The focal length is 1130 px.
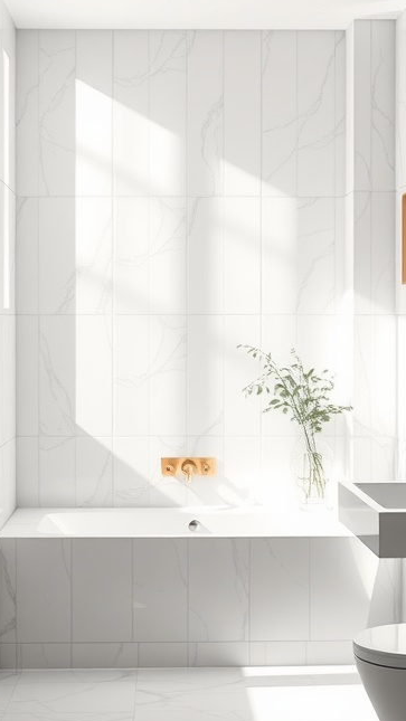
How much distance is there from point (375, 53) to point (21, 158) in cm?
169

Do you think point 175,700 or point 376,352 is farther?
point 376,352

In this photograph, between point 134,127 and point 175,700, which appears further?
point 134,127

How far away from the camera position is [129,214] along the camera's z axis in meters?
5.37

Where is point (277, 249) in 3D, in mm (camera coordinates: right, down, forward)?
(356, -525, 5390)

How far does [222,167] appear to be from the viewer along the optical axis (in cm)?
538

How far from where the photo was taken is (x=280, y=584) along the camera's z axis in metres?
4.63

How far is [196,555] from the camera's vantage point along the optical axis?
460 cm

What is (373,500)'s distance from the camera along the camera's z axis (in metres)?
3.35

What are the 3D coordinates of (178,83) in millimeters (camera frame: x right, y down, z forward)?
(-115, -1300, 5359)

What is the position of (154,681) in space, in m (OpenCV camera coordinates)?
(-0.19, 1.27, 4.46)

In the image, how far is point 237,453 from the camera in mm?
5370

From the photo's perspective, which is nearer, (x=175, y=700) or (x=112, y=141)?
(x=175, y=700)

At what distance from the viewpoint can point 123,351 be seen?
5.37 metres

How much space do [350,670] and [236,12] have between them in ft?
9.42

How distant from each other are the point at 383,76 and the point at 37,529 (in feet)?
8.29

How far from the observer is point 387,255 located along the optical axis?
5.12 meters

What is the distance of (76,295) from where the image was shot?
5365mm

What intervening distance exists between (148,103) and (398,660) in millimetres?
3234

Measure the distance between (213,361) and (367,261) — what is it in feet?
2.84

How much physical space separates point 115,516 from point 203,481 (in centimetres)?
46
